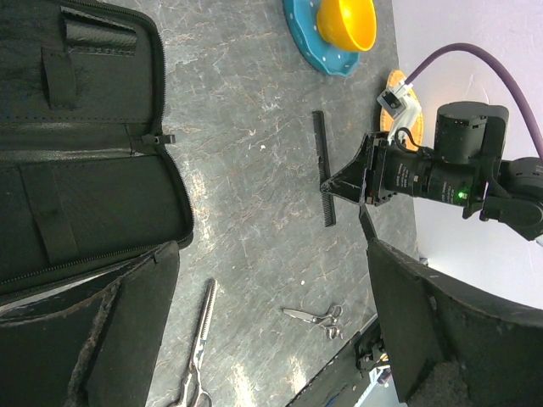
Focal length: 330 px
is the gripper right of the scissors near (195, 362)
Answer yes or no. -> Yes
gripper pushed 20 cm where it points... still short of the black zippered case near (93, 197)? Answer yes or no. -> No
For this image, determine the depth of the yellow cup. -> About 46.9 cm
